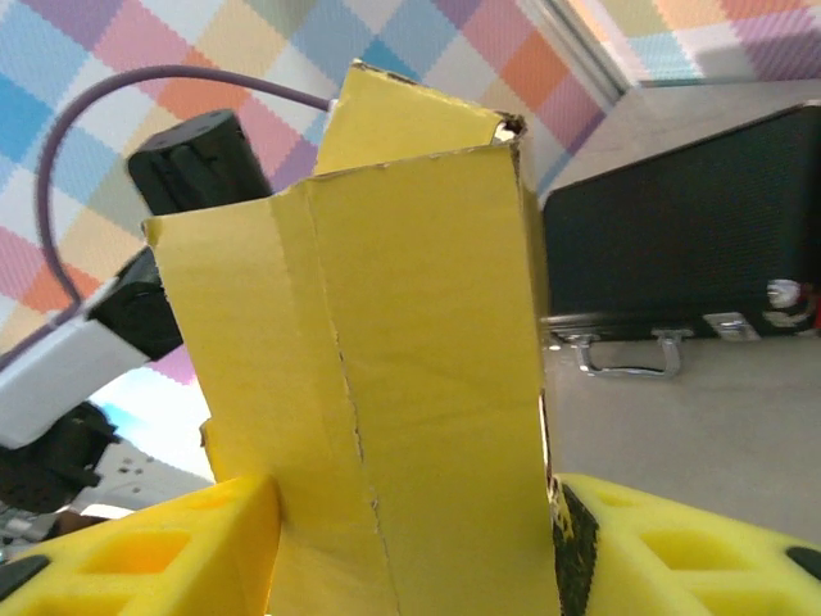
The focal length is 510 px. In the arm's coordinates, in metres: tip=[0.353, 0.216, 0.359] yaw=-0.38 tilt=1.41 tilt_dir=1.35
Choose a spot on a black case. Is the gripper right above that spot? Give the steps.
Black case: pixel (680, 245)
Spot straight below the gripper: (412, 499)
Gap right in the image ~ 0.067 m
Gap up in the image ~ 0.331 m
Image right, in the arm's axes = (cos(yaw), sin(yaw)) = (cos(-0.38), sin(-0.38)) = (0.929, -0.371)
Image up, in the arm's axes = (-sin(yaw), cos(yaw)) = (0.371, 0.929)
Move = gap right * image right + gap up * image up = 0.067 * (0.929, -0.371) + 0.331 * (0.371, 0.929) = (0.185, 0.283) m
Target = tip + move = (0.353, 0.216) + (0.185, 0.283) = (0.538, 0.499) m
Distance to move = sqrt(0.185**2 + 0.283**2) = 0.338 m
Lined up (within 0.02 m)? 0.338 >= 0.02, so no
